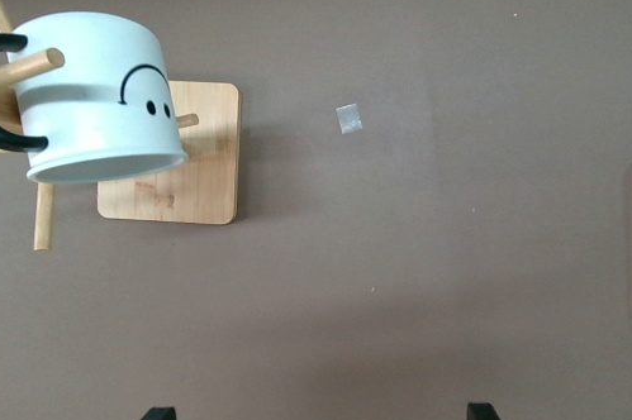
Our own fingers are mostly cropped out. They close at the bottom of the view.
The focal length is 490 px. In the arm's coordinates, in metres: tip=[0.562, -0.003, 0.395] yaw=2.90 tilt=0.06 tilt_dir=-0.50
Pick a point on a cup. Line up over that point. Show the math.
Cup: at (96, 117)
Where the gripper would land: (367, 258)
Offset right in the image ~ -0.144 m
Offset up in the image ~ 0.122 m
Image right, in the arm's axes = (cos(yaw), sin(yaw)) = (cos(2.90), sin(2.90)) = (-0.971, 0.239)
Image up, in the arm's axes = (-sin(yaw), cos(yaw)) = (-0.239, -0.971)
Move = offset right * image right + offset up * image up = -0.144 * (-0.971, 0.239) + 0.122 * (-0.239, -0.971) = (0.111, -0.153) m
Goal = tip + move = (0.562, -0.003) + (0.111, -0.153) = (0.673, -0.156) m
Length of the move = sqrt(0.111**2 + (-0.153)**2) = 0.189 m
Already lined up (within 0.02 m)? 0.189 >= 0.02, so no
